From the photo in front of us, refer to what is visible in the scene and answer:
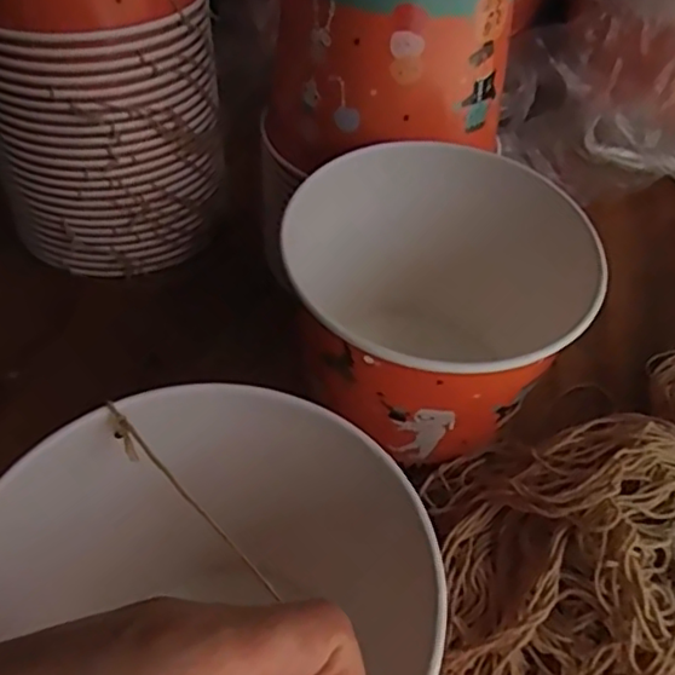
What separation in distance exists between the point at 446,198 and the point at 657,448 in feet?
0.585

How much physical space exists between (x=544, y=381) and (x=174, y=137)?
11.57 inches

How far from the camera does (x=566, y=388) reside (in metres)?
0.472

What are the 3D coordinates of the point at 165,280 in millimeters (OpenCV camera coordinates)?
(-127, -42, 524)

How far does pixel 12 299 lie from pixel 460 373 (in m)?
0.352

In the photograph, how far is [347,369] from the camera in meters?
0.340

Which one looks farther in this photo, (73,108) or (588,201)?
(588,201)

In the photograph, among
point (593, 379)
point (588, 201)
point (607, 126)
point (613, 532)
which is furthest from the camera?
point (588, 201)

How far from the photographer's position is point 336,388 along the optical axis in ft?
1.189

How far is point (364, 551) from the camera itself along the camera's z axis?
1.012ft

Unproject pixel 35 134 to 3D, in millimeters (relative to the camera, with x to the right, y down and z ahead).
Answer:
(-192, -129, 451)

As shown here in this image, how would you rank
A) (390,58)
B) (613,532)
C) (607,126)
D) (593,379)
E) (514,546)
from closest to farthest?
(613,532) → (514,546) → (390,58) → (593,379) → (607,126)

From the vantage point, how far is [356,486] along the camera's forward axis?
297 millimetres

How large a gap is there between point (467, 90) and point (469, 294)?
0.129 metres

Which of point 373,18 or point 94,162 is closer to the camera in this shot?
point 373,18

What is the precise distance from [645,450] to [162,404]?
0.231 metres

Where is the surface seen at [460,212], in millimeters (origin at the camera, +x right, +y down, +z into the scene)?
(73, -75, 424)

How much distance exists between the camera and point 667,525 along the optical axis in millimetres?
326

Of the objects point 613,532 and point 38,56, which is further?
point 38,56

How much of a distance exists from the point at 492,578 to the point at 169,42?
0.345 meters

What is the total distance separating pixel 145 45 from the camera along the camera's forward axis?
16.04 inches

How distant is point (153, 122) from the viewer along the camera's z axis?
0.444m

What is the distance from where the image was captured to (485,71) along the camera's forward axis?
400 millimetres
